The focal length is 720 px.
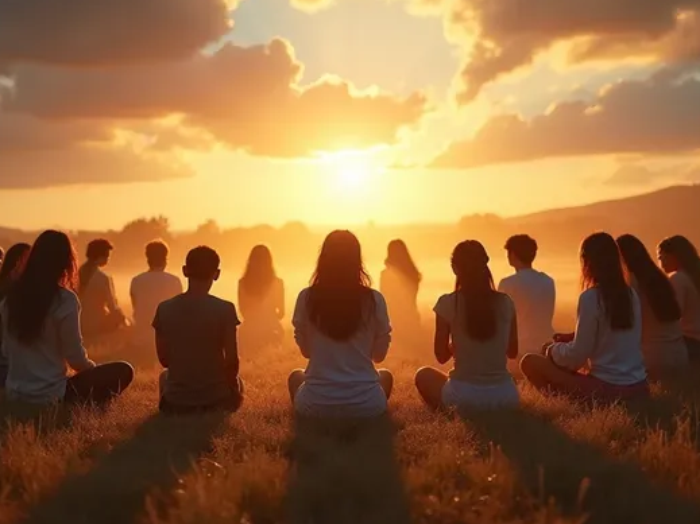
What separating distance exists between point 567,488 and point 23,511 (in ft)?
11.3

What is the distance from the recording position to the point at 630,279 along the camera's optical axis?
8617 mm

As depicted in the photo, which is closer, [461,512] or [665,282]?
[461,512]

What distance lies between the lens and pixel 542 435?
18.8 ft

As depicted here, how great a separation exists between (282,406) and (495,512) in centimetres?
340

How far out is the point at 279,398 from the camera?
26.1 feet

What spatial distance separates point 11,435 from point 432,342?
27.9ft

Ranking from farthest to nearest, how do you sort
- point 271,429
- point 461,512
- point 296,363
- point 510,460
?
point 296,363 → point 271,429 → point 510,460 → point 461,512

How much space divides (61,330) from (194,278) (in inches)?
54.1

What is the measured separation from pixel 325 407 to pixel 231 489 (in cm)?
217

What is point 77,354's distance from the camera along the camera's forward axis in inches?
270

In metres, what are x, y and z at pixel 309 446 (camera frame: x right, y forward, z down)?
(-0.32, 5.59, 1.45)

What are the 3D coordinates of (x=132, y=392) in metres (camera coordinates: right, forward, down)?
(-2.54, 8.26, 1.53)

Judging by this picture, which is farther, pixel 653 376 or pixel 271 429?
pixel 653 376

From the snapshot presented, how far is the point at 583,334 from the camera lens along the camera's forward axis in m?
7.10

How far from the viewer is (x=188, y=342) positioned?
6.77 m

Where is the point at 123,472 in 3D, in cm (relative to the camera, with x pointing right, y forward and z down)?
(-155, 483, 144)

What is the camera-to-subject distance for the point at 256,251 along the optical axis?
11598 millimetres

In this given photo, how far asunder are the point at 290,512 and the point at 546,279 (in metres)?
5.91

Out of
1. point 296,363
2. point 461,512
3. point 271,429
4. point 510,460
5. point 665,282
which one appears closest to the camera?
point 461,512

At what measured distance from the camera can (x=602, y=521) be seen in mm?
4258

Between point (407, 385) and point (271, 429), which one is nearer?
point (271, 429)

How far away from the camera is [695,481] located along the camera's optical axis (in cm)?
468
